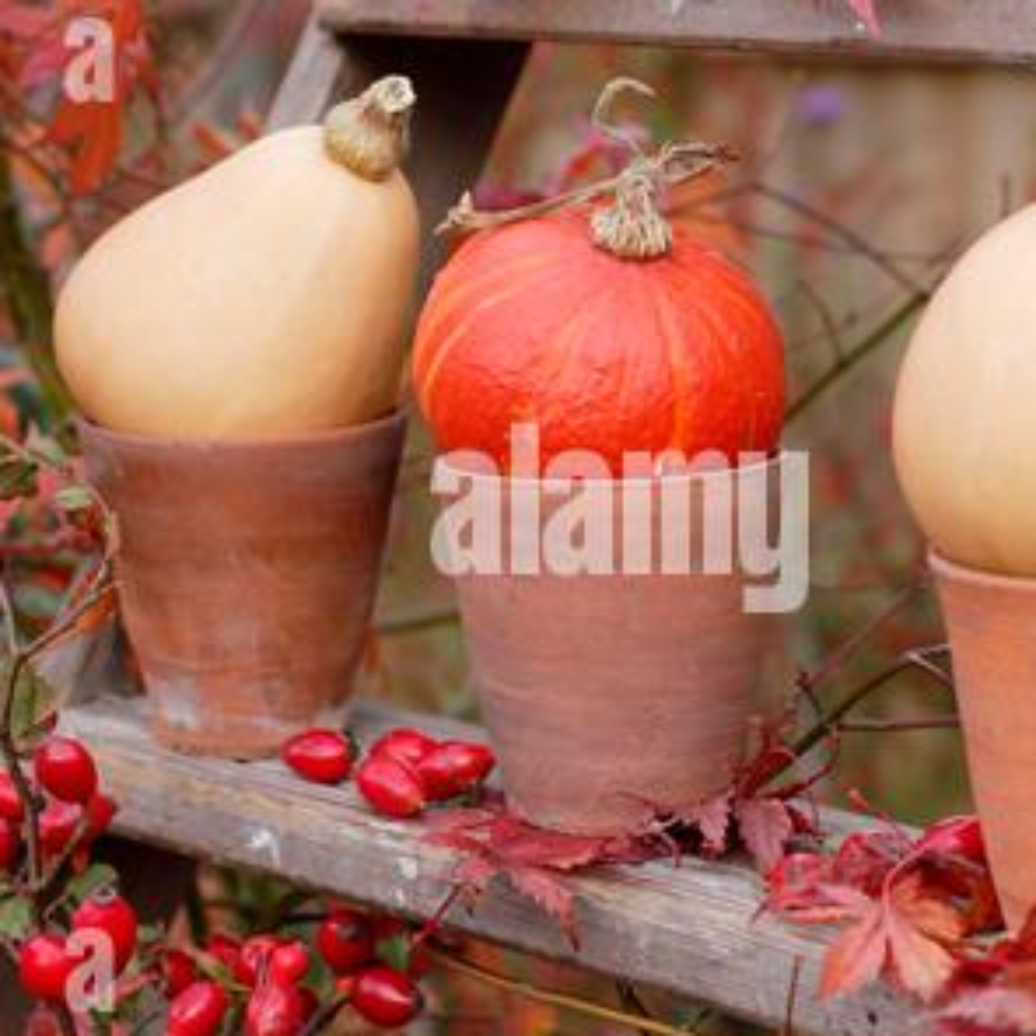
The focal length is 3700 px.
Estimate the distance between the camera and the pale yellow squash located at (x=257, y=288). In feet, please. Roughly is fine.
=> 4 ft
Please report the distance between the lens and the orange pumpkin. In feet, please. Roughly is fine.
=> 4 ft
